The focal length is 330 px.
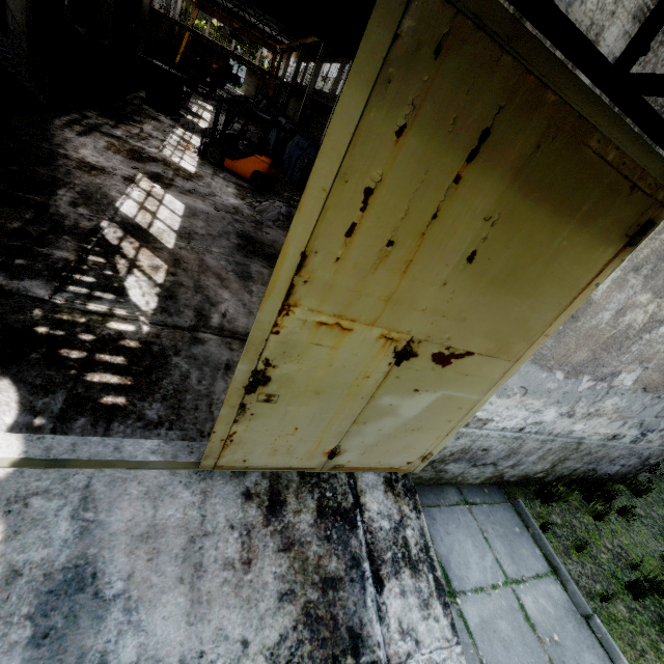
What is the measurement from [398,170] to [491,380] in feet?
8.35

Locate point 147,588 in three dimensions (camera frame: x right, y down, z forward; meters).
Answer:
(-1.45, 2.02, 2.61)

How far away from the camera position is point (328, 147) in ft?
5.87

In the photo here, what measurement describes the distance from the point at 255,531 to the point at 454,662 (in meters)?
2.37

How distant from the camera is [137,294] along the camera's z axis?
4.99 metres

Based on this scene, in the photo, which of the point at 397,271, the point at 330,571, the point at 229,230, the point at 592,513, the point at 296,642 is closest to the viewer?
the point at 397,271

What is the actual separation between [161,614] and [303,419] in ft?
5.93

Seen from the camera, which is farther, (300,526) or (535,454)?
(535,454)

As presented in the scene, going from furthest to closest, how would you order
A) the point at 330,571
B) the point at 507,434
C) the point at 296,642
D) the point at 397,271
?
the point at 507,434
the point at 330,571
the point at 296,642
the point at 397,271

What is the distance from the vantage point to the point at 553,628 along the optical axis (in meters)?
4.04

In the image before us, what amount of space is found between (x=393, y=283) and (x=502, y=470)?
4.45 m

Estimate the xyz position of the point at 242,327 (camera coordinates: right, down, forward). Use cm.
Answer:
(-147, -8, 544)

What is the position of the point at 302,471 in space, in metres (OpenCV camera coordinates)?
(-0.34, 1.60, 3.80)

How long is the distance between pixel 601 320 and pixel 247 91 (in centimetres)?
7176

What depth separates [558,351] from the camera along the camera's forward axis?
3.58m

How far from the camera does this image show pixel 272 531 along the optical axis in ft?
10.7

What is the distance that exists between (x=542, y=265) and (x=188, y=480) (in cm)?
371

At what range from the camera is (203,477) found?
3291mm

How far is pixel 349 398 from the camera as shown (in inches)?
125

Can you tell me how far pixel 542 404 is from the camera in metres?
4.23

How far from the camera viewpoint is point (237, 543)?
307 centimetres

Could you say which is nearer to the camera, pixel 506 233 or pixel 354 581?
pixel 506 233

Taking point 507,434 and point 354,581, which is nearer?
point 354,581
